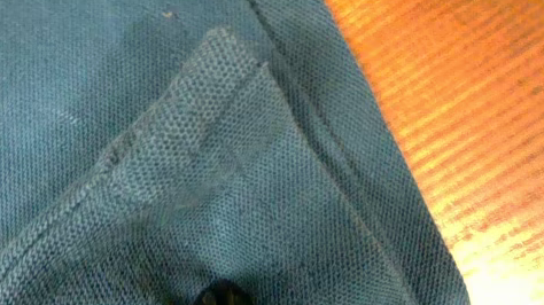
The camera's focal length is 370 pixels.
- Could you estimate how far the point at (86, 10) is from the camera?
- 9.2 cm.
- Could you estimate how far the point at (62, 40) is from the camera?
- 9.1 cm.
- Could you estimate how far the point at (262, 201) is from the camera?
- 9.3 cm.
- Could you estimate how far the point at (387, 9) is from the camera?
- 10.2 cm.
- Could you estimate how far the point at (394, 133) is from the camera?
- 10.2 cm.
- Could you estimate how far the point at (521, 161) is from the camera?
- 10.6 cm.
